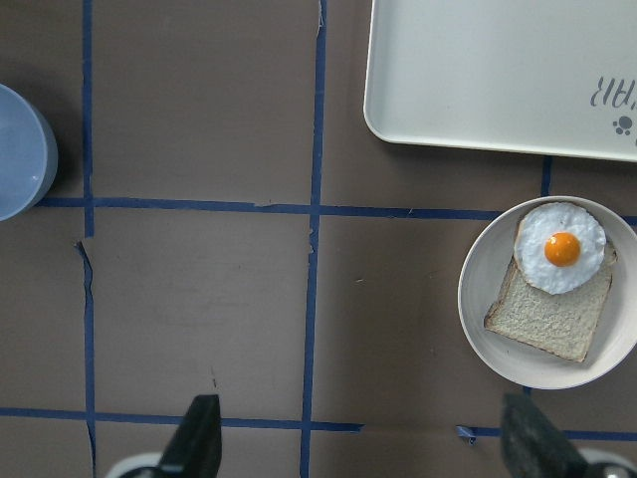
Relative to the camera, the point at (545, 115) sits at a depth of 18.7 inches.
The camera is separated from the point at (146, 183) by 19.2 inches.
The z-distance from the camera to the point at (181, 459) is 4.4 inches.
Between the point at (458, 16) and the point at (513, 456), the one more in the foreground is the point at (513, 456).
From the lens, the point at (235, 313) is about 19.7 inches away.
Going straight from the point at (545, 115) to the point at (146, 183) covers 16.6 inches.
Seen from the camera, the point at (117, 443) lies at a depth of 20.2 inches.
